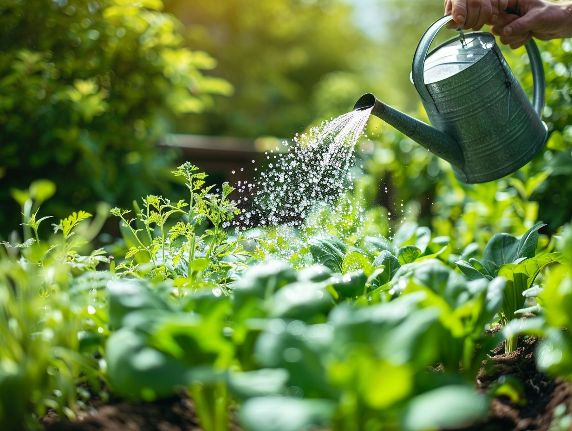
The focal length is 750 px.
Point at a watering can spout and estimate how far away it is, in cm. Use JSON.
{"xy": [414, 129], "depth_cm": 111.7}
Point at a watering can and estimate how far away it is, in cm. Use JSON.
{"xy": [472, 106], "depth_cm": 112.9}
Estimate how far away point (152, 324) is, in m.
0.747
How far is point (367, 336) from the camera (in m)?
0.718
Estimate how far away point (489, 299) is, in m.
0.843
